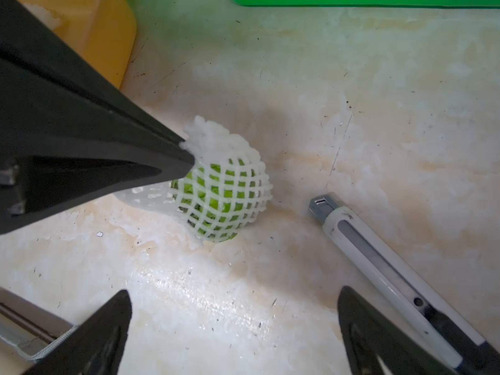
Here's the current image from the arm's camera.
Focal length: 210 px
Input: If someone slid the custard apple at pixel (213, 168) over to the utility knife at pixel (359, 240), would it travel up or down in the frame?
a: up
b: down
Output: b: down
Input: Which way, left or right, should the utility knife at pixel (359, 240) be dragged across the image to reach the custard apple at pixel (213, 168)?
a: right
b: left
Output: b: left
